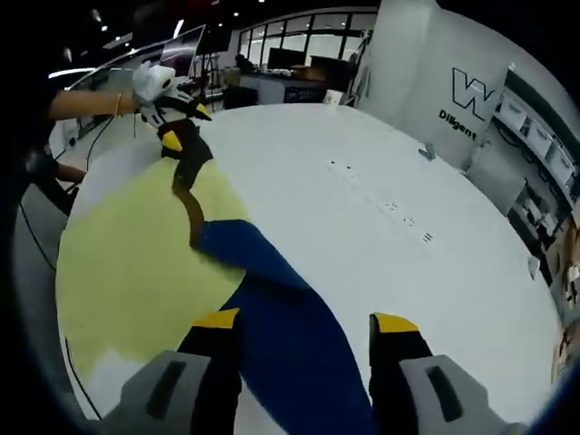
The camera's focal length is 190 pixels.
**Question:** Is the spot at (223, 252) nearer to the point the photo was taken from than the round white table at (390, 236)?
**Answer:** Yes.

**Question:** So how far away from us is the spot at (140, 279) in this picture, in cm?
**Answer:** 15.5 cm.

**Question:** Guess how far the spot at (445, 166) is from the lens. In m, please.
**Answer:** 0.569 m.

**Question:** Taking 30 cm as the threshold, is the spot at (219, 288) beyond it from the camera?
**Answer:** No.

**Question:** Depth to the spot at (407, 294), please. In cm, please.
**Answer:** 20.0 cm.

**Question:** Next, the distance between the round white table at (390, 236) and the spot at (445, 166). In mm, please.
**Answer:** 590 mm.

